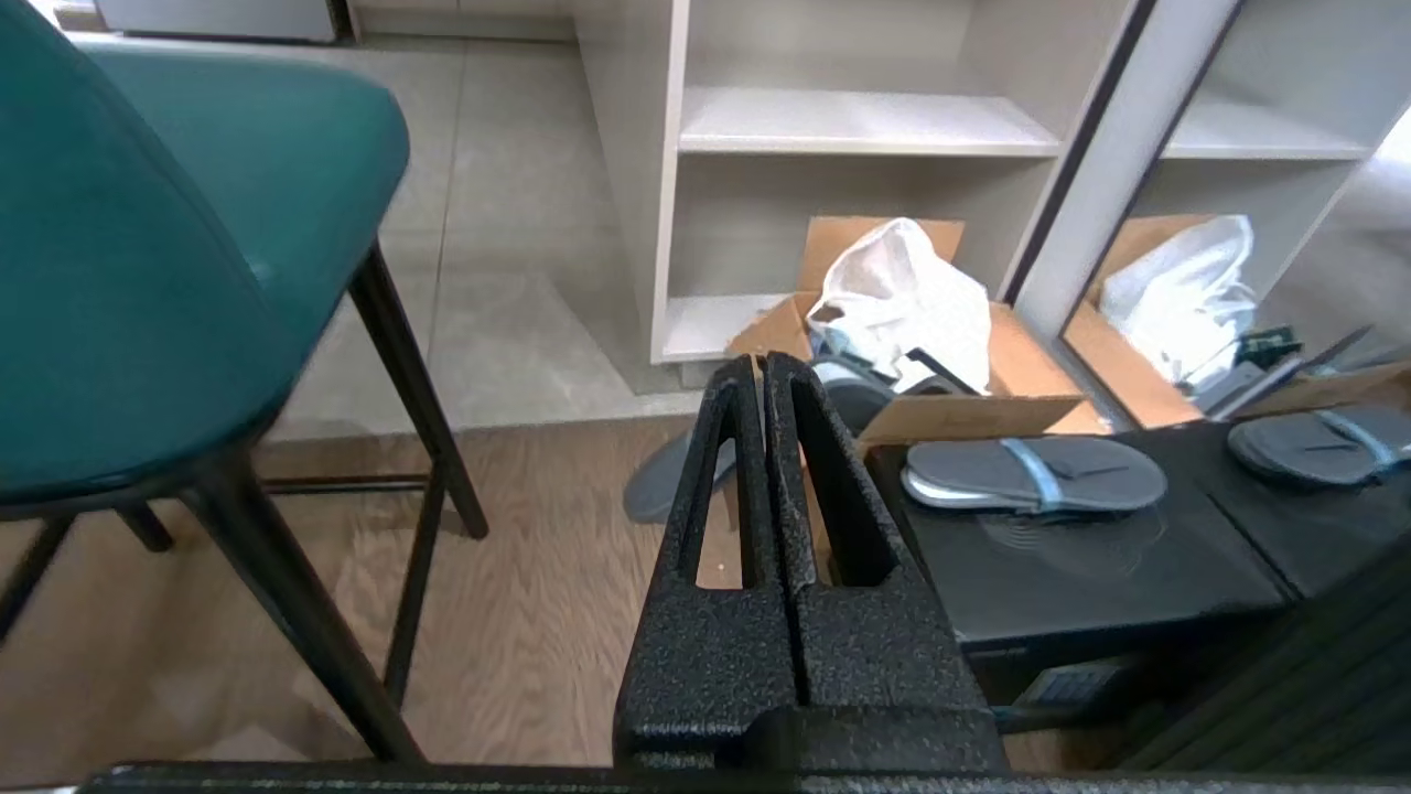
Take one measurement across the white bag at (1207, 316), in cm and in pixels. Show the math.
Actual size ~ 20.2 cm
Opposite edges: (1161, 245), (1234, 358)
Size in pixels = sqrt((1234 - 1161)**2 + (358 - 245)**2) = 135 px
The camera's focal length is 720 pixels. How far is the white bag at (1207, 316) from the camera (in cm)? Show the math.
Distance from the camera = focal length * actual size / size in pixels = 720 * 20.2 / 135 = 107.7 cm
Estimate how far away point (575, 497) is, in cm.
101.1
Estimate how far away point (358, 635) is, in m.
0.84
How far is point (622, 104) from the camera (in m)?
1.23
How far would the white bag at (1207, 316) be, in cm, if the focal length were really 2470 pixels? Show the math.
Distance from the camera = focal length * actual size / size in pixels = 2470 * 20.2 / 135 = 369.6 cm
